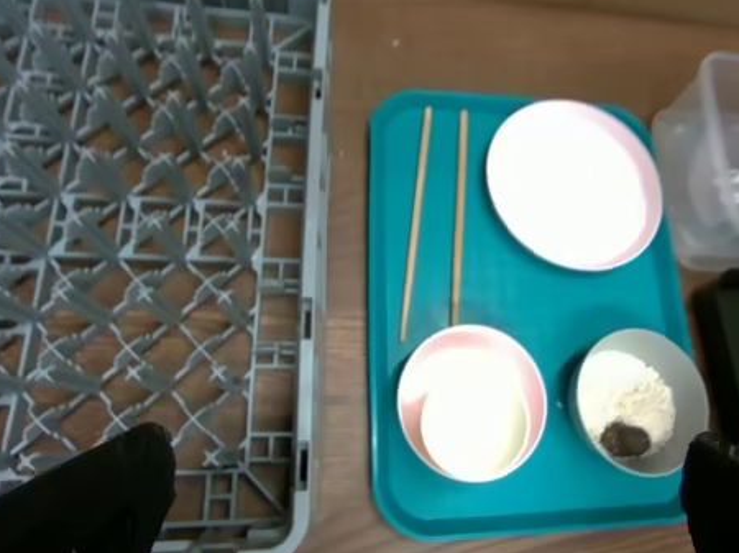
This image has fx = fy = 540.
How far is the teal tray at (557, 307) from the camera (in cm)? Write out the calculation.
Actual span ≈ 30.1 cm
Edge pixels: (370, 316), (685, 316)
Span in the image = 685 - 370 = 315 px
Distance from the camera = focal length · actual span / span in the image = 540 · 30.1 / 315 = 51.6 cm
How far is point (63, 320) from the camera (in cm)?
41.9
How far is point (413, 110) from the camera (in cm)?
54.2
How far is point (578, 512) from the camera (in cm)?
44.9
